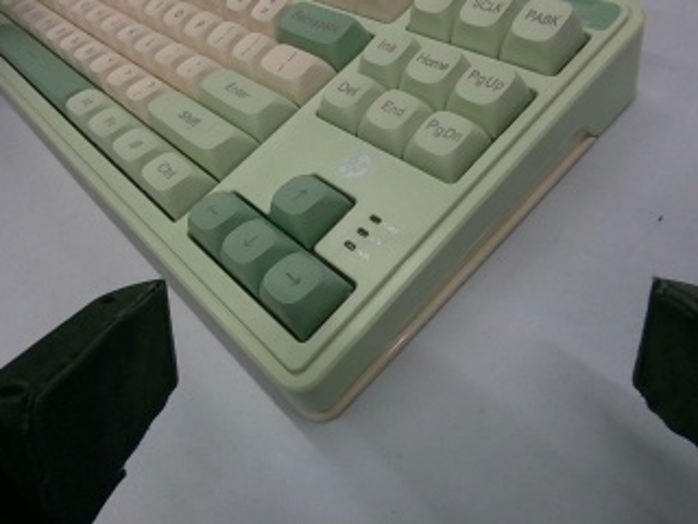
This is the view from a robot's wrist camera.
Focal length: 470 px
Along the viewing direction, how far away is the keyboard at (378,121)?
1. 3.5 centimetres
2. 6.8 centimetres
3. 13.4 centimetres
3. 13.4 centimetres
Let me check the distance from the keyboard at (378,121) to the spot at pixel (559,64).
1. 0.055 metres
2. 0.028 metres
1. 0.055 metres
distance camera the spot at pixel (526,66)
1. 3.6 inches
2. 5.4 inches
2. 5.4 inches
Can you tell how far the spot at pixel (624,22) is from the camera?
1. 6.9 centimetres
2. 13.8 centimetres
2. 13.8 centimetres
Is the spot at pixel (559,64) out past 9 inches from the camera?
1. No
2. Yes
1. No
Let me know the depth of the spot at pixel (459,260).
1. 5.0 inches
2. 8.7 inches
1. 5.0 inches
